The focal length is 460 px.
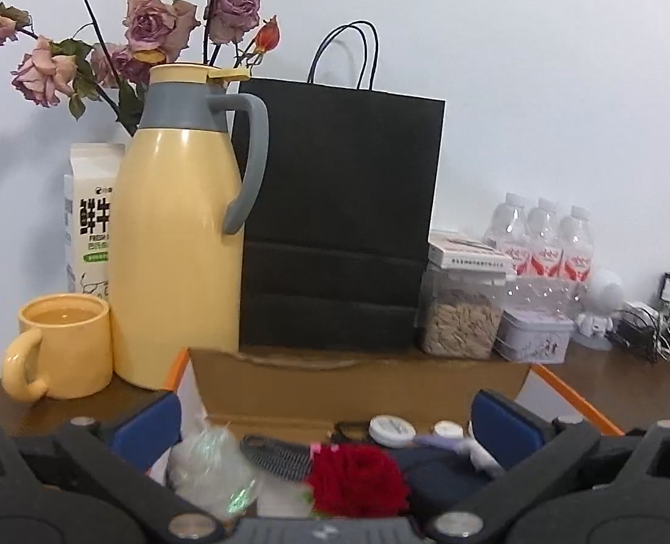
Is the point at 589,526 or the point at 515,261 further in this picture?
the point at 515,261

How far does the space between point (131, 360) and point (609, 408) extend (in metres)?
0.550

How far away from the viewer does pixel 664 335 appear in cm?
68.5

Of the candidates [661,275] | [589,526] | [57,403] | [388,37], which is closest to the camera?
[589,526]

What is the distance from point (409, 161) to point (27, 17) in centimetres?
52.8

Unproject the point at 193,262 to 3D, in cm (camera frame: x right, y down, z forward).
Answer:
(-12.9, -0.9, 40.2)

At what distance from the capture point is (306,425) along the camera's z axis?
39.0 centimetres

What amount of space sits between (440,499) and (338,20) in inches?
24.17

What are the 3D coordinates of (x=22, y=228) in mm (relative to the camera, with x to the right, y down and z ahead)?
(-506, -74, 613)

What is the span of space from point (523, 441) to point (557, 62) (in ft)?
2.401

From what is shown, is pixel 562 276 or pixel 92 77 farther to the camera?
pixel 562 276

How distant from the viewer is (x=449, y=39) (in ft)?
2.009

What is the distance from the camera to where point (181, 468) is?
0.245 m

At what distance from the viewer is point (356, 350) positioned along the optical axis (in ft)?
1.917

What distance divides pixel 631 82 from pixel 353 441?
0.770m

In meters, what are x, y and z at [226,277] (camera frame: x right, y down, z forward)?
(-0.104, 0.005, 0.431)

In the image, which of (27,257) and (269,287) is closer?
(269,287)

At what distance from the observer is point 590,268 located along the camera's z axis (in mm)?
692

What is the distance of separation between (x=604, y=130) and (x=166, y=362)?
760 mm

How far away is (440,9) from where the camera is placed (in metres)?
0.599

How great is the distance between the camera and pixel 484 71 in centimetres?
62.9

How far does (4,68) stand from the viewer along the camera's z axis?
547 mm

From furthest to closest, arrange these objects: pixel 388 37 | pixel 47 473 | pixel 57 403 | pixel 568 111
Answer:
pixel 568 111
pixel 388 37
pixel 57 403
pixel 47 473
